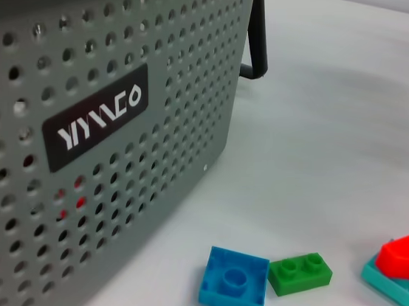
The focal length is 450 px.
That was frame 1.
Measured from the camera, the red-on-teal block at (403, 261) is 23.6 cm away.
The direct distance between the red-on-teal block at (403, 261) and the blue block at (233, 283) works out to 8.7 cm.
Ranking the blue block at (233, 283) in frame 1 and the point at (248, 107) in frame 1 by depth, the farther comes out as the point at (248, 107) in frame 1.
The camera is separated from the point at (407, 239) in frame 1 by 24.5 cm.
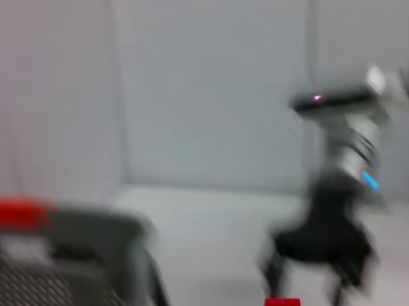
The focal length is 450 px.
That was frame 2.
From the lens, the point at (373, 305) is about 61.0 cm away.
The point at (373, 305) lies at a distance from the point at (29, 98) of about 54.1 cm.
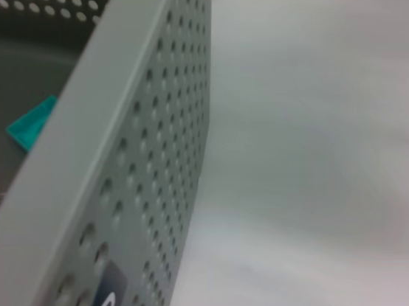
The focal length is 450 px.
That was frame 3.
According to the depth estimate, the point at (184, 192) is 19.4 cm from the camera.
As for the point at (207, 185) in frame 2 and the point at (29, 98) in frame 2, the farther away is the point at (207, 185) in frame 2.
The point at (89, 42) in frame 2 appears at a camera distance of 77.7 cm.
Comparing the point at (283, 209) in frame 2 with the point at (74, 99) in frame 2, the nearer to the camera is the point at (74, 99) in frame 2.
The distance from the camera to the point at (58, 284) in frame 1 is 18.5 cm.
